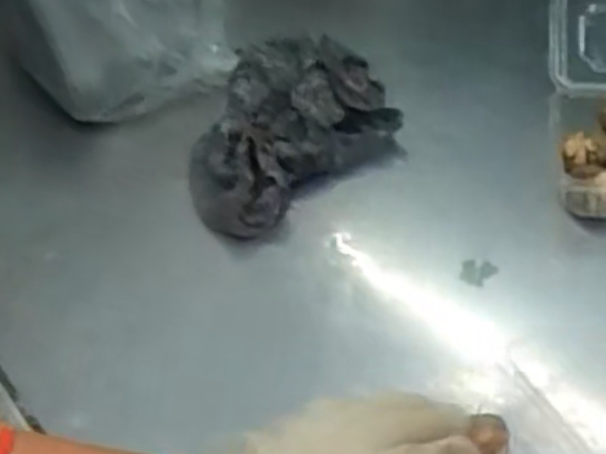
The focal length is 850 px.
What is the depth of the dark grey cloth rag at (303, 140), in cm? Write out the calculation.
Endpoints: (193, 202), (381, 82)
Real size ≈ 21.6 cm
Size in the image = √((381 − 193)² + (202 − 82)²) = 223 px
Distance = focal length × real size ÷ size in the image = 850 × 21.6 ÷ 223 = 82.3 cm
